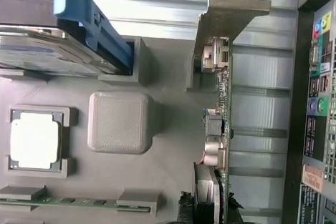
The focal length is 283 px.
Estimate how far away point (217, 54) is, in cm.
13.6
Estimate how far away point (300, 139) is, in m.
0.26
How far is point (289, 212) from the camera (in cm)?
26.7
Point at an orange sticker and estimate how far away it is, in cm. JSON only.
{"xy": [312, 178], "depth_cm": 24.2}
